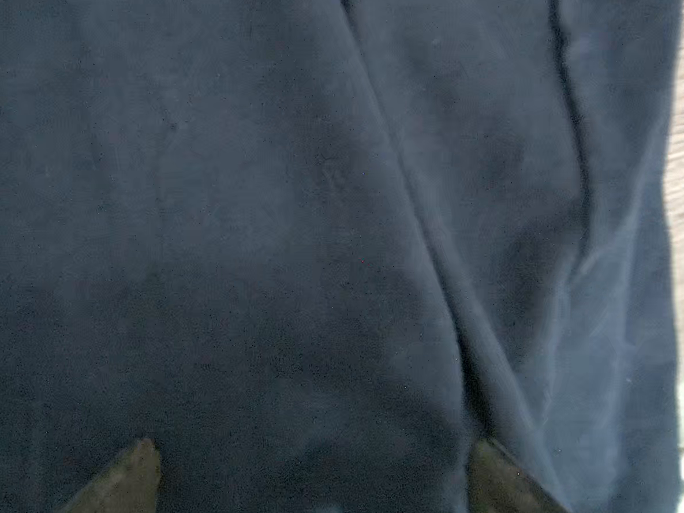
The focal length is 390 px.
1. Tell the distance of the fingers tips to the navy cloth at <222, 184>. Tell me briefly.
Straight-line range from the fingertips to the navy cloth: 6.7cm.
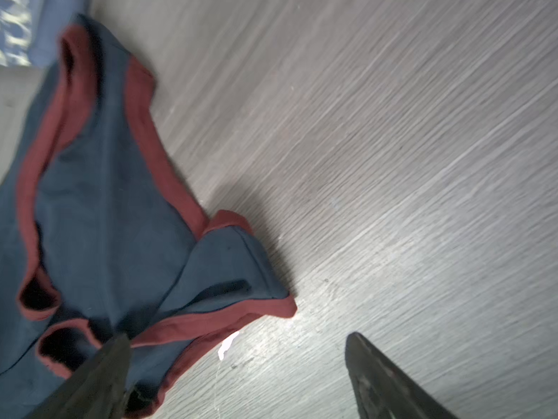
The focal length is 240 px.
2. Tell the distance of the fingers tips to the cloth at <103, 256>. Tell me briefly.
Straight-line range from the fingertips to the cloth at <103, 256>: 17.1cm.
